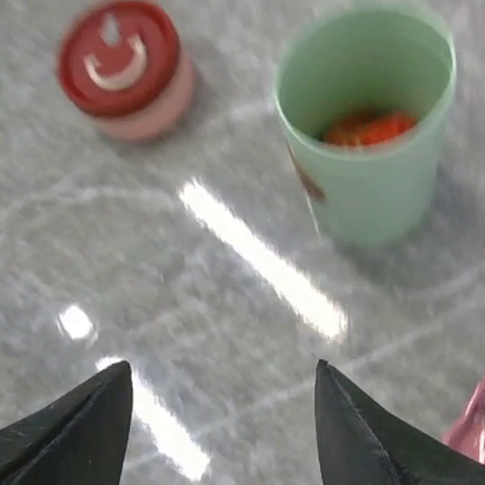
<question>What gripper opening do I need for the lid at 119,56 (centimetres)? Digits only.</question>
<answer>11.2</answer>
